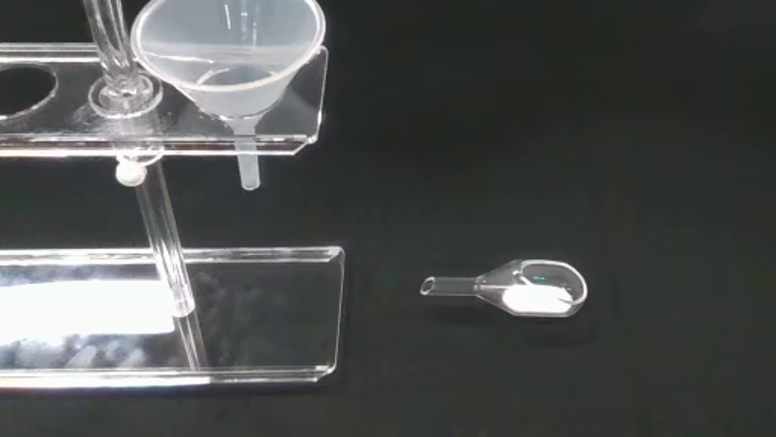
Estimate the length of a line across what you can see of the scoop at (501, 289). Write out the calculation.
Actual span: about 10.8 cm
Edge pixels: (420, 289), (587, 289)
Span in the image = 587 - 420 = 167 px
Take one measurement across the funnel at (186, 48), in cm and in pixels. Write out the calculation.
Actual span: about 7.9 cm
Edge pixels: (133, 25), (283, 92)
Span in the image = sqrt((283 - 133)^2 + (92 - 25)^2) = 164 px
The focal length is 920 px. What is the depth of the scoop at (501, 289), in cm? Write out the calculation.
Distance = focal length * actual span / span in the image = 920 * 10.8 / 167 = 59.5 cm
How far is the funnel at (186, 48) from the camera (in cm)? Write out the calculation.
Distance = focal length * actual span / span in the image = 920 * 7.9 / 164 = 44.3 cm
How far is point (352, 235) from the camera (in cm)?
64.0
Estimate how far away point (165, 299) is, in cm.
59.2
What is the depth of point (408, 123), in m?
0.73
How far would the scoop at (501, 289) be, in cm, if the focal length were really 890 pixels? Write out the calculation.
Distance = focal length * actual span / span in the image = 890 * 10.8 / 167 = 57.6 cm
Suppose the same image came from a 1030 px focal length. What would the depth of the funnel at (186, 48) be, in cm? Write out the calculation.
Distance = focal length * actual span / span in the image = 1030 * 7.9 / 164 = 49.6 cm
